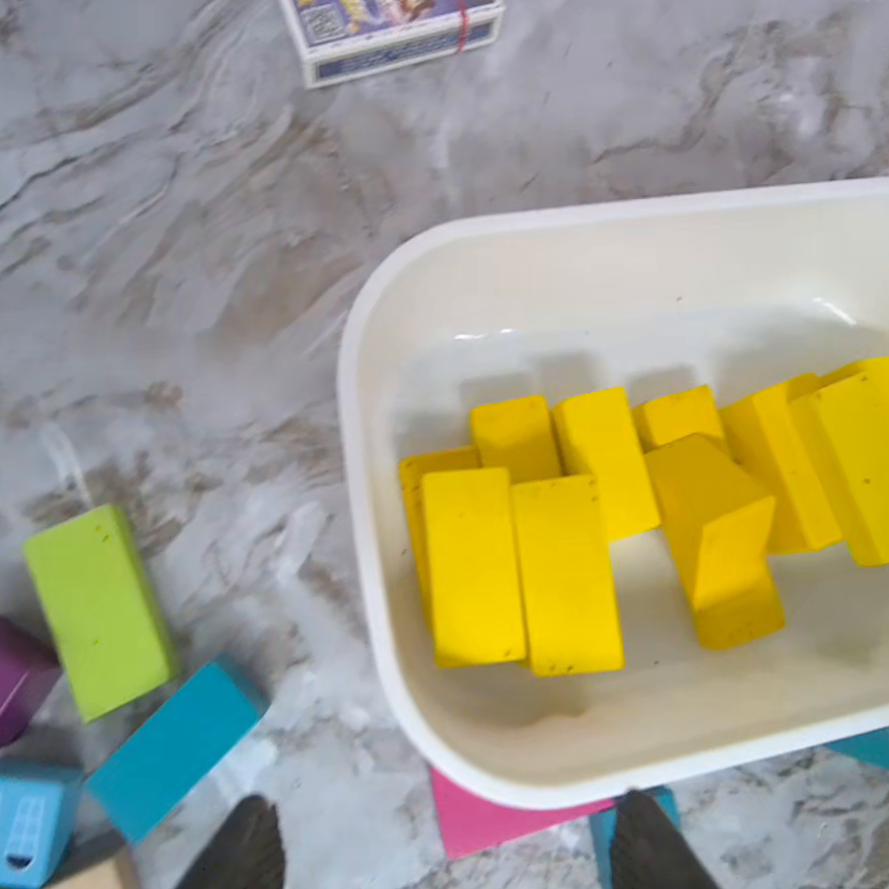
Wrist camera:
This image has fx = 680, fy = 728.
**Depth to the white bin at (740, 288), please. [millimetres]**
275 millimetres.

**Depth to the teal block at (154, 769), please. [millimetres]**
205 millimetres.

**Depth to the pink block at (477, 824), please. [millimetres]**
226 millimetres.

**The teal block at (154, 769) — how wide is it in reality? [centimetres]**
2.3 centimetres.

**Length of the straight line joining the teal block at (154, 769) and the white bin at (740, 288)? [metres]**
0.265 metres.

